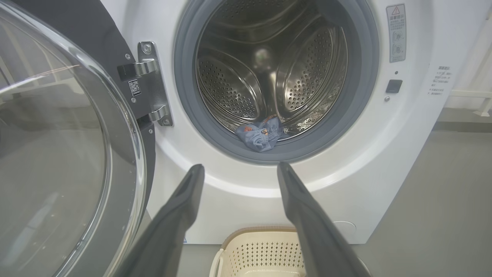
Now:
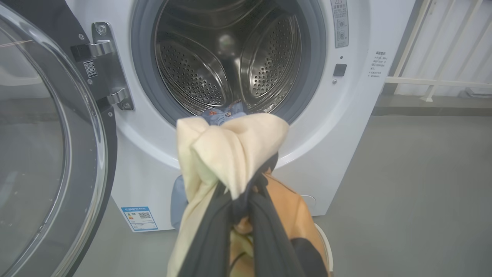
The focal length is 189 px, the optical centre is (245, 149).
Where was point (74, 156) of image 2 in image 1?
[115, 175]
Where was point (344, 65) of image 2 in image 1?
[399, 81]
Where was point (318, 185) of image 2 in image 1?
[361, 211]
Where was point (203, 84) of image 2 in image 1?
[237, 98]
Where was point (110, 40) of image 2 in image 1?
[154, 58]
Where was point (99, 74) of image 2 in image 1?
[142, 92]
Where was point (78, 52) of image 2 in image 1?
[124, 71]
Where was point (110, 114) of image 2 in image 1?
[150, 131]
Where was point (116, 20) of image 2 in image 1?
[160, 39]
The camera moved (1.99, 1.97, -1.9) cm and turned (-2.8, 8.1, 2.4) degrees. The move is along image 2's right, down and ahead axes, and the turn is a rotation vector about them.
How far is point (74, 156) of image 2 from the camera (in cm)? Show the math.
In image 1: (115, 175)
Lens distortion: too large to triangulate
Depth by eye ≈ 21.1 cm
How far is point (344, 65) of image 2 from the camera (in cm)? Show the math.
In image 1: (399, 81)
Lens distortion: too large to triangulate
Depth by eye ≈ 35.5 cm
